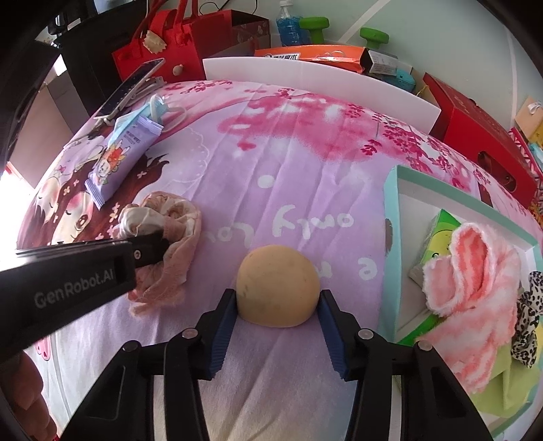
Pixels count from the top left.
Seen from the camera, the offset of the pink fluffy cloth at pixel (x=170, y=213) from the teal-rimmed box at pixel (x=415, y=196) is 20.2 centimetres to the left, 2.1 centimetres down and 2.3 centimetres back.
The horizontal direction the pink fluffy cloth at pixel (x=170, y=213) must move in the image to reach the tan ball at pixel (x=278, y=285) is right.
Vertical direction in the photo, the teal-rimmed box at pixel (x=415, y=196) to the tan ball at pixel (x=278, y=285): down.
